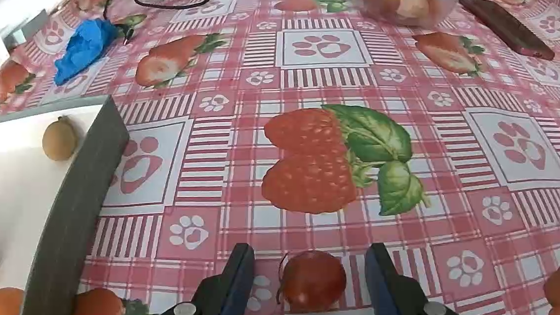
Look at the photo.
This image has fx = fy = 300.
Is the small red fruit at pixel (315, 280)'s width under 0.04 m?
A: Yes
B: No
A: Yes
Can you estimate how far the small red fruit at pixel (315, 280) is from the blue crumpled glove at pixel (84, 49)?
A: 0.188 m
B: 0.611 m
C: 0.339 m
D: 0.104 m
C: 0.339 m
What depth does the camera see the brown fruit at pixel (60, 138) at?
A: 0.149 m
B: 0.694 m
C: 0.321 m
A: 0.149 m
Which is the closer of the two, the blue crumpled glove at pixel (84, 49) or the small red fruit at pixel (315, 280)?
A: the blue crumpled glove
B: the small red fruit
B: the small red fruit
